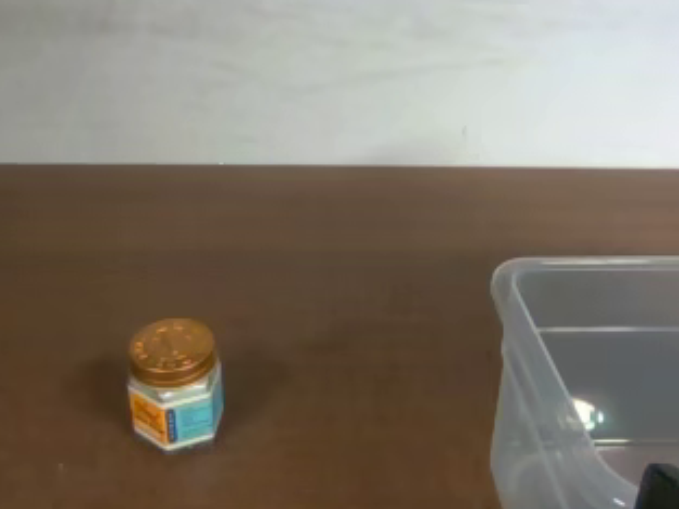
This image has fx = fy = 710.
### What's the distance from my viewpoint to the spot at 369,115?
62.2 centimeters

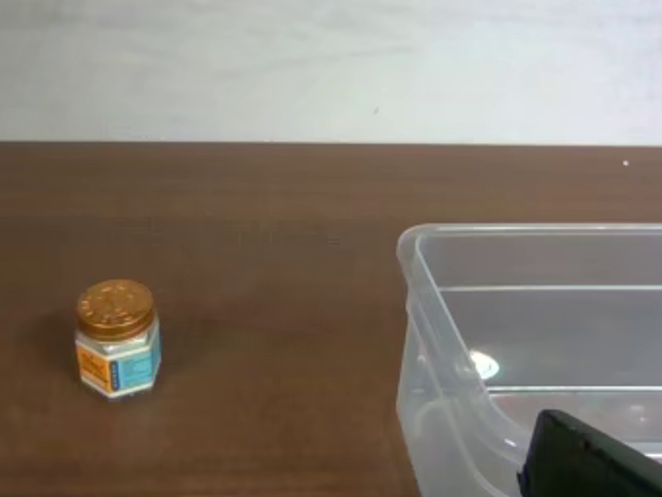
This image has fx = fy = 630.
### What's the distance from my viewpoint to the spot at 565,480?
9.2 centimeters

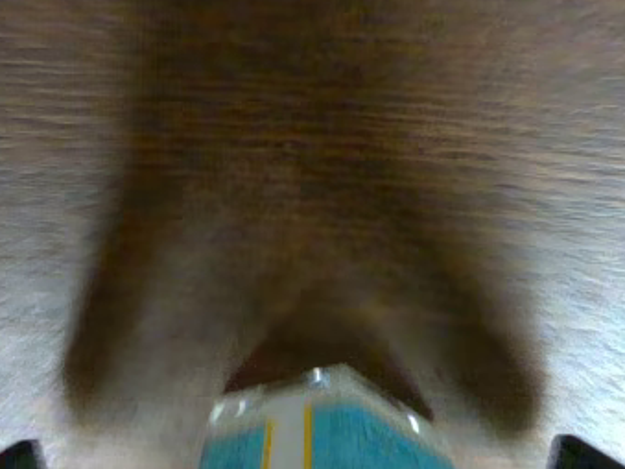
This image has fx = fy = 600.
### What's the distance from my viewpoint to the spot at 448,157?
8.3 centimeters

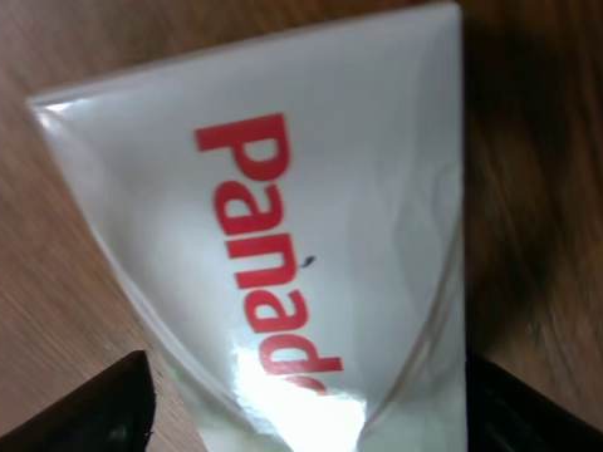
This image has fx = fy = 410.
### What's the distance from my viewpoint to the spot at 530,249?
8.4 centimeters

